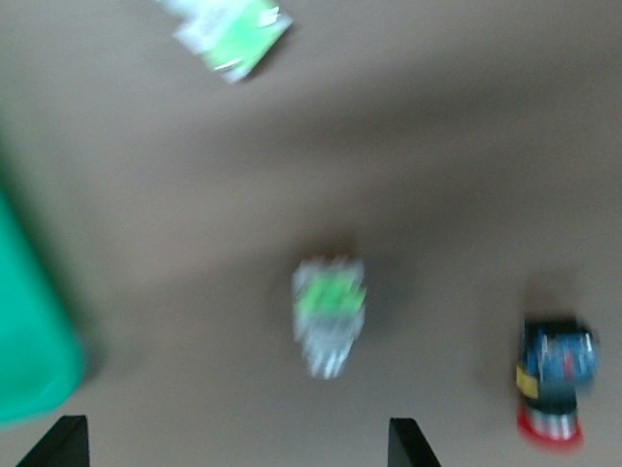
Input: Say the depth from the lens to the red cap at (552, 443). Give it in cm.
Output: Maybe 34.5 cm.
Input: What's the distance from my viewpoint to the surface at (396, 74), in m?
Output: The camera is 0.272 m from the surface at (396, 74).
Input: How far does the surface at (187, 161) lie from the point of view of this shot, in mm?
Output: Its depth is about 284 mm.
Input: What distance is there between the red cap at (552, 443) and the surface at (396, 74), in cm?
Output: Around 26.0 cm.
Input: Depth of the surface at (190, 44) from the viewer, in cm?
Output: 26.0 cm, roughly.
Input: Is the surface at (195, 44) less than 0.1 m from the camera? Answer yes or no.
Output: no
